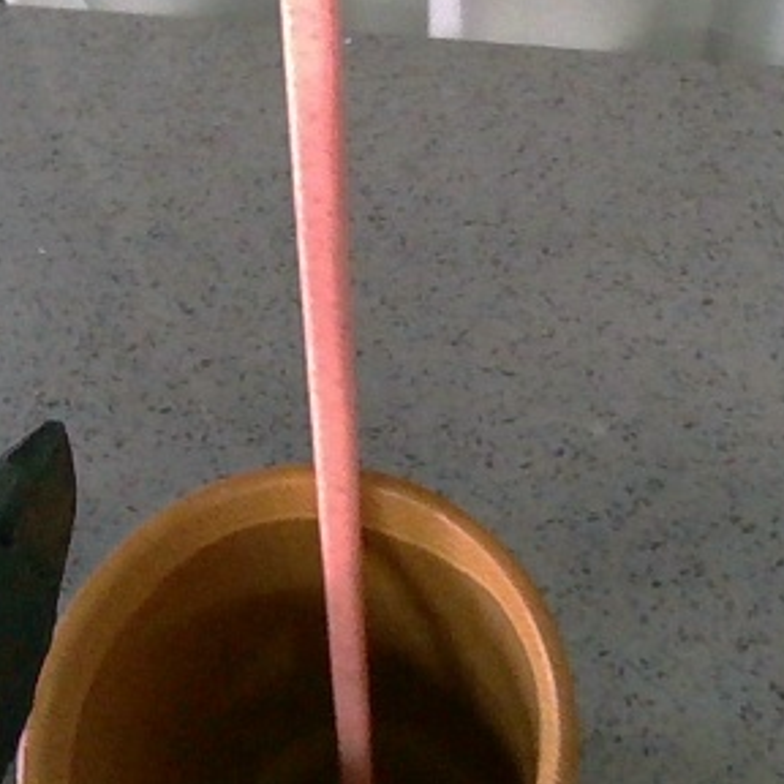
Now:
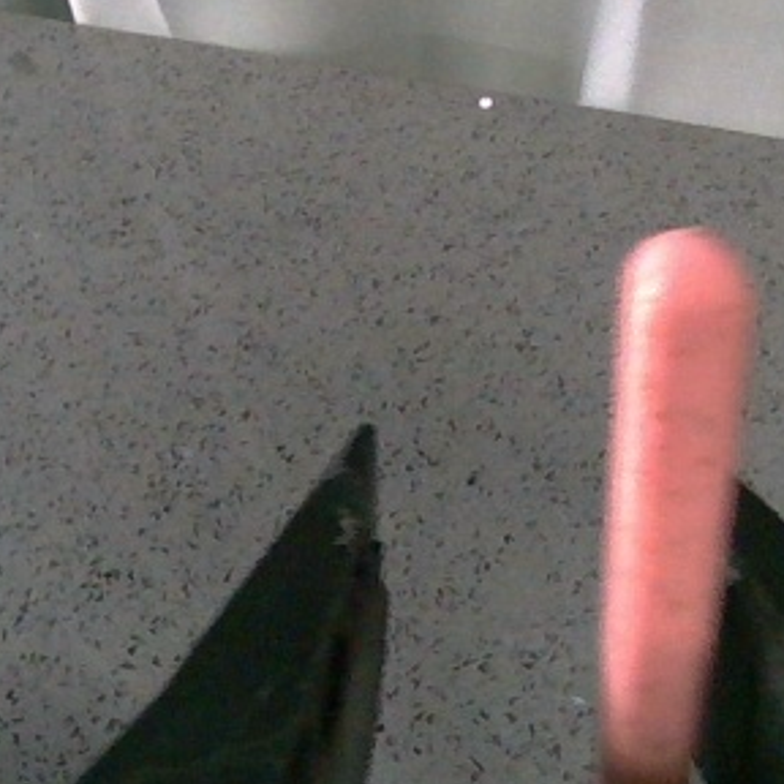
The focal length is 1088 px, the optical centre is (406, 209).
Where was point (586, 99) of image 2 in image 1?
[432, 32]
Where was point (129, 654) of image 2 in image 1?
hidden
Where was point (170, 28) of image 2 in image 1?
[85, 1]
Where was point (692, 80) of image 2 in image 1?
[508, 6]
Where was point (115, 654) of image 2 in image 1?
hidden
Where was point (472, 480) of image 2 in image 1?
hidden
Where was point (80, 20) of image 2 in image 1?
[10, 1]
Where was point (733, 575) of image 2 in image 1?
on the gripper
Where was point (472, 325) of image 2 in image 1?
hidden
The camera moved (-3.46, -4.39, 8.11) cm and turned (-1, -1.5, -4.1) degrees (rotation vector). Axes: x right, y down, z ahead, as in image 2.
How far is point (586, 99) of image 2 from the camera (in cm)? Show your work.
Same point in image 1: (432, 32)
Lens distortion: small
Corrected for the turn = (432, 32) rotated by (1, 1.5, 4.1) degrees = (474, 16)
Shift in x = 474 - 586 = -112 px
Pixels from centre = 474 - 406 = 68 px
Depth = (focal length * move right - pixels from centre * move ahead) / shift = (1088 * (-3.46) - 68 * 8.11) / (-112) = (-3764.48 - 551.48) / (-112) = -4315.96 / (-112) = 38.5 cm
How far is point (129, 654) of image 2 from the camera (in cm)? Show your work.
Same point in image 1: hidden, so can't triangulate
Depth by eye ≈ 26.1 cm
